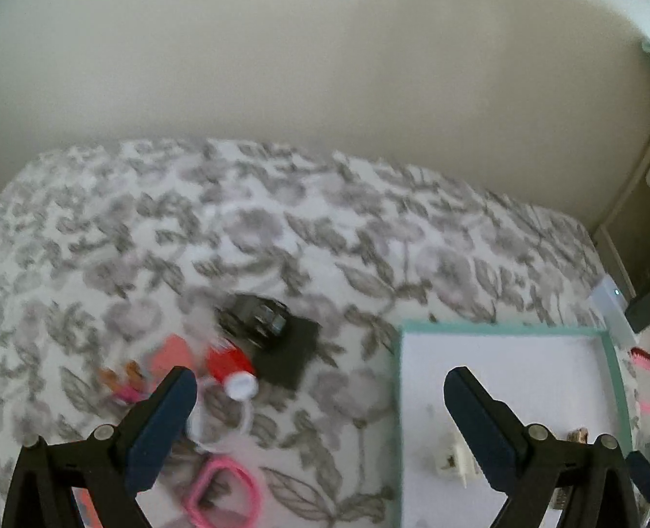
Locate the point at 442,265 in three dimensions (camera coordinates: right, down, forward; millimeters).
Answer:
(125, 1, 301)

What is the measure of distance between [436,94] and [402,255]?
0.890 feet

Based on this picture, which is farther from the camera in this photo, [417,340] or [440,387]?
[417,340]

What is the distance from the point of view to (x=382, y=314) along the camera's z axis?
0.27 m

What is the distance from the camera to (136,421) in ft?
0.21

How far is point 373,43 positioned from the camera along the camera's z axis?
337mm

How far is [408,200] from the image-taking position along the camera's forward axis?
0.38 meters

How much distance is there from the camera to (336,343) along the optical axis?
244 millimetres

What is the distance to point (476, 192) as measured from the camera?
41.3 cm

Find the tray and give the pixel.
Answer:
(407, 437)

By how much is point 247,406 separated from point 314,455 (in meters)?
0.06

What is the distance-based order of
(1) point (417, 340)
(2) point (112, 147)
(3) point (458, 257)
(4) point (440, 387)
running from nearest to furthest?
(4) point (440, 387) → (1) point (417, 340) → (3) point (458, 257) → (2) point (112, 147)

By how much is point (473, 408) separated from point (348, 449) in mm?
143

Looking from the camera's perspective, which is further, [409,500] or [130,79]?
[130,79]

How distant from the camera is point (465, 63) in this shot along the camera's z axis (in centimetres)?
32.8

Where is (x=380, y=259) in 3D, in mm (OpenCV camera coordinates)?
(57, -5, 305)

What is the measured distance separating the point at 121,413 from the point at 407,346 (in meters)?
0.25

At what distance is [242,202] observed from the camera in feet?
1.13

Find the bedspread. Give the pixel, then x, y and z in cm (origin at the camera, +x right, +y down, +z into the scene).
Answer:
(77,242), at (-32.1, -3.5, 29.1)
